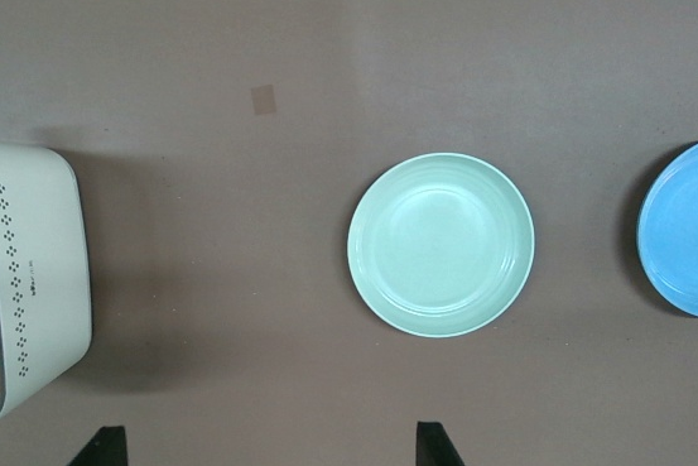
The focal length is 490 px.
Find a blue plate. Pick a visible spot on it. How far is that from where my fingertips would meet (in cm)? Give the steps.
Where the fingertips would meet: at (274, 435), depth: about 16.4 cm
Blue plate: at (673, 210), depth: about 52.6 cm
Ahead = object depth - fingertip depth = 52.6 - 16.4 = 36.2 cm
Right of the fingertips: about 40.9 cm
Down from the fingertips: about -10.6 cm
Straight-line distance = sqrt(ahead^2 + right^2 + down^2) = sqrt(36.2^2 + 40.9^2 + (-10.6)^2) = 55.6 cm
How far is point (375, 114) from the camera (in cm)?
52.8
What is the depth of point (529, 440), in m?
0.575
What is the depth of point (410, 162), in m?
0.519
